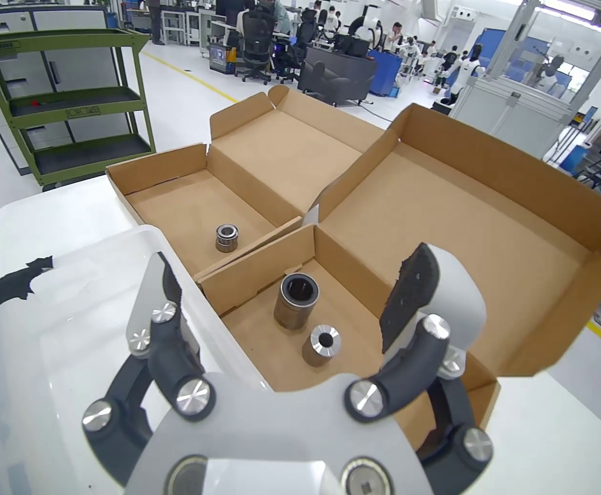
Point column 146, row 137 appears at a camera distance of 56.2 inches.
Comparing point column 239, row 238 with point column 65, row 28, the object at greater depth is point column 65, row 28.
Of point column 422, row 159 and point column 511, row 98, nearest the camera position is point column 422, row 159.
Along the camera's viewing axis, point column 327, row 107 is 20.1 inches out.
Point column 358, row 341 has a depth from the camera of 12.9 inches.
Taking depth into account, point column 358, row 341 and point column 239, row 238 are 10.2 inches apart.
